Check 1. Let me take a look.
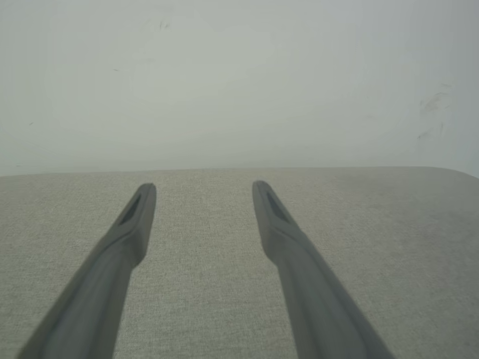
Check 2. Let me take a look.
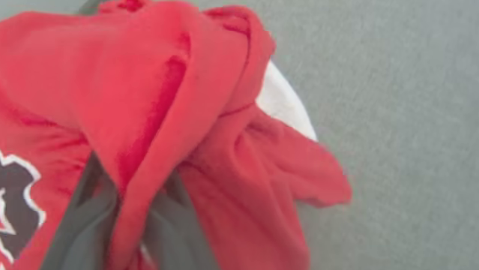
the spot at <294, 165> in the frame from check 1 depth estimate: 27.9 inches.
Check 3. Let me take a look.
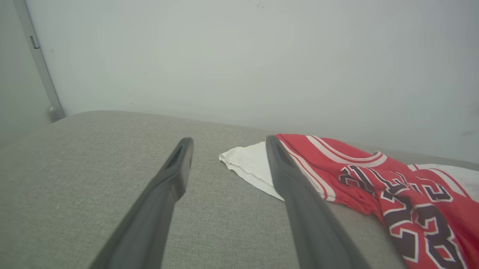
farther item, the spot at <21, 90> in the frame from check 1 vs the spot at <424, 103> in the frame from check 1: The spot at <424, 103> in the frame from check 1.
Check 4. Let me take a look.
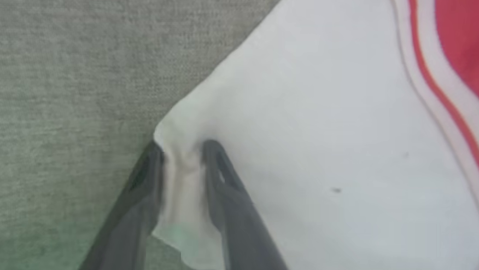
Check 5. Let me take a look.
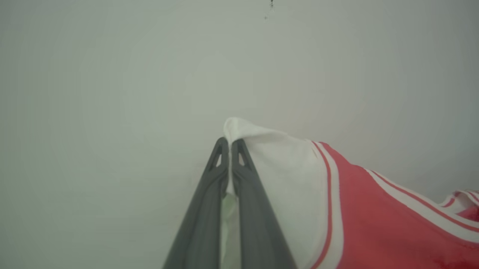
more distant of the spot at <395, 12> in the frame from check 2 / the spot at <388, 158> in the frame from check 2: The spot at <395, 12> in the frame from check 2.
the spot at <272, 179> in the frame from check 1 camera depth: 17.2 inches.
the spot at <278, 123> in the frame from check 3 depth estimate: 23.3 inches.
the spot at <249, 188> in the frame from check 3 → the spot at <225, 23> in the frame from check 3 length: 16.6 inches.
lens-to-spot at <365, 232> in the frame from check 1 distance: 13.0 inches.
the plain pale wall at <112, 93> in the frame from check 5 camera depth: 9.5 inches.
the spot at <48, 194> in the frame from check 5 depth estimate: 10.5 inches.
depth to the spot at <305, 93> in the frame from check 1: 24.2 inches.
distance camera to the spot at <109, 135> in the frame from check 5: 10.0 inches.
